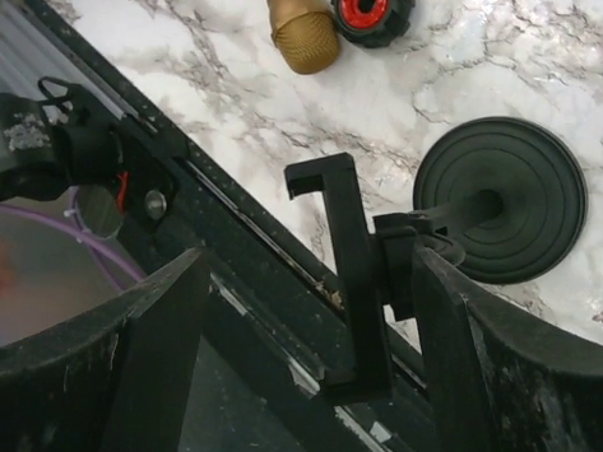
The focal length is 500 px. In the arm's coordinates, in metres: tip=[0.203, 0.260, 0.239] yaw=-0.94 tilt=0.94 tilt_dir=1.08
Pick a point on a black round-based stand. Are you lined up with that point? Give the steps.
Black round-based stand: pixel (499, 201)
Spot straight below the gripper: (457, 211)
Gap right in the picture ≈ 0.008 m
Gap up in the picture ≈ 0.000 m
Picture right, in the arm's axes = (cos(yaw), sin(yaw)) = (cos(-0.94), sin(-0.94)) = (0.590, -0.808)
Picture up, in the arm's axes = (-sin(yaw), cos(yaw)) = (0.808, 0.590)
Move = gap right · picture right + gap up · picture up = 0.008 · (0.590, -0.808) + 0.000 · (0.808, 0.590) = (0.005, -0.006) m
New position = tip + move = (0.203, 0.260) + (0.005, -0.006) = (0.208, 0.254) m
Length of the move = √(0.005² + (-0.006)²) = 0.008 m
Lined up (within 0.02 m)? 0.008 < 0.02, so yes
